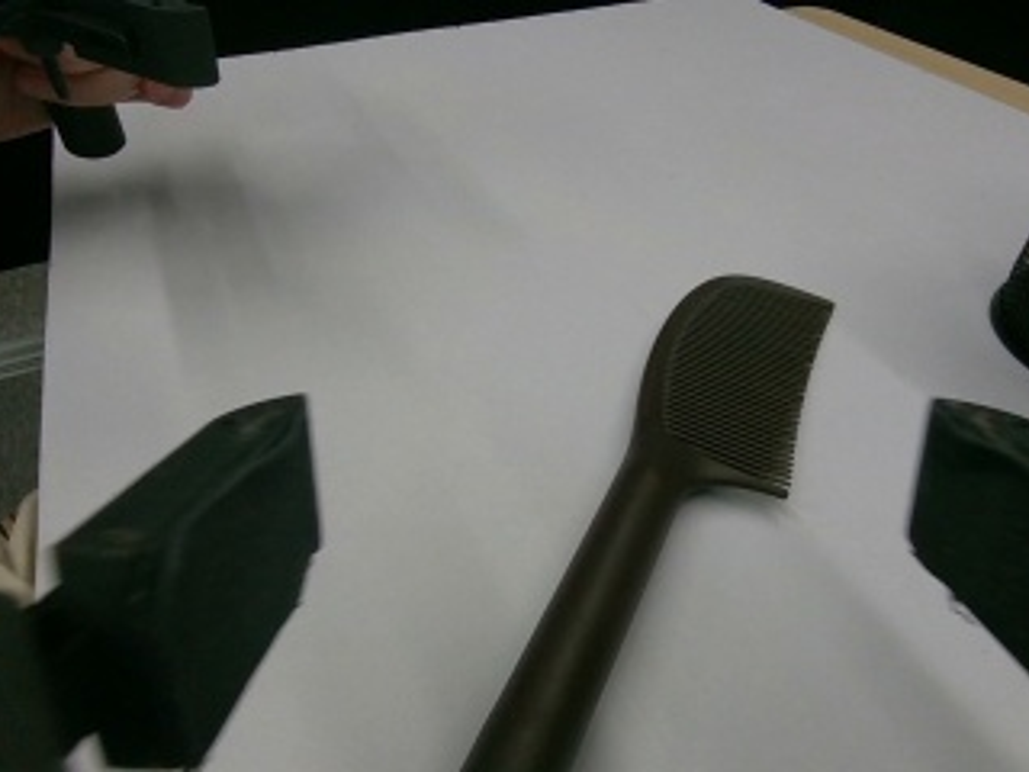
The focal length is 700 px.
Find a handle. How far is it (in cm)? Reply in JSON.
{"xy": [545, 709], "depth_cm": 13.8}
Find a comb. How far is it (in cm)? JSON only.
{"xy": [734, 352], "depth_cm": 23.9}
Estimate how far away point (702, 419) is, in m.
0.212
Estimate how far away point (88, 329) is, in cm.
25.5
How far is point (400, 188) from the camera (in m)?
0.331
